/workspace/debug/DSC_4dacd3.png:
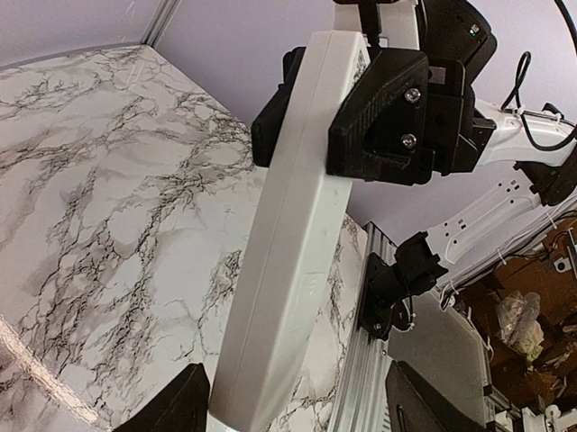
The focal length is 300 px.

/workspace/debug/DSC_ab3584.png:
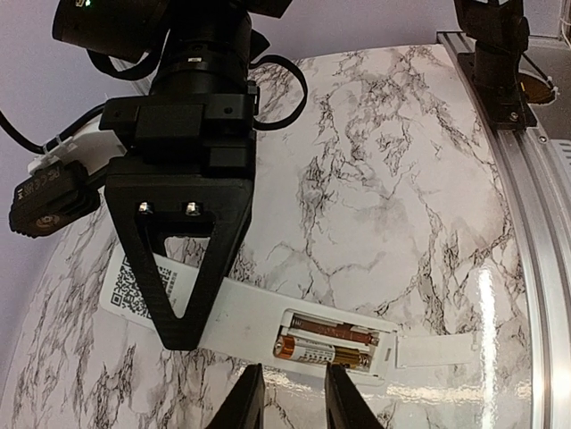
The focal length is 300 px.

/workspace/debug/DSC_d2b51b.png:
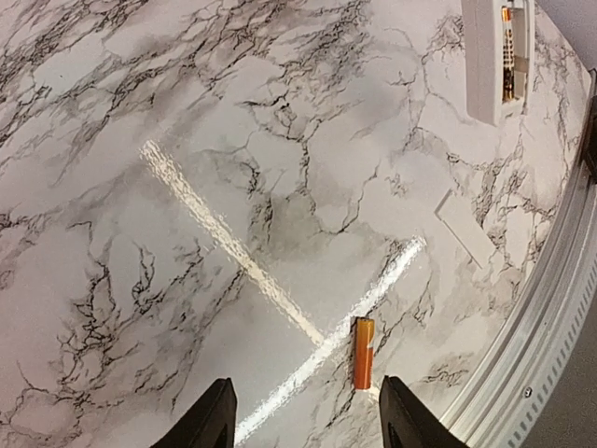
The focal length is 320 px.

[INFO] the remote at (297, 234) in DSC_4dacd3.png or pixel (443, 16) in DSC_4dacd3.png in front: The remote at (297, 234) in DSC_4dacd3.png
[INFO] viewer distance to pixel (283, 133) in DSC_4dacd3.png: 92 mm
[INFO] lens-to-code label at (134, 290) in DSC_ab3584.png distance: 125 mm
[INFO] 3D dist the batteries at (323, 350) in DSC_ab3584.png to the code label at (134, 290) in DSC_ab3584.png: 93 mm
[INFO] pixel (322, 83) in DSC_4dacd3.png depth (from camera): 92 mm
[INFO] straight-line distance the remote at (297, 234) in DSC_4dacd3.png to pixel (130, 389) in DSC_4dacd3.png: 249 mm
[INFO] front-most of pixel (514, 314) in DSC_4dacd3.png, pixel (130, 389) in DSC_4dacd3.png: Pixel (130, 389) in DSC_4dacd3.png
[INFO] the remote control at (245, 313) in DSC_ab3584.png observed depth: 131 mm
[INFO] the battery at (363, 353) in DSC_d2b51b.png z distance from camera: 173 mm
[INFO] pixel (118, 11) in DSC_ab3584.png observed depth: 111 mm
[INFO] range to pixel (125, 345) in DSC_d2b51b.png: 146 mm
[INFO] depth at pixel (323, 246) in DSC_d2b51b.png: 183 mm
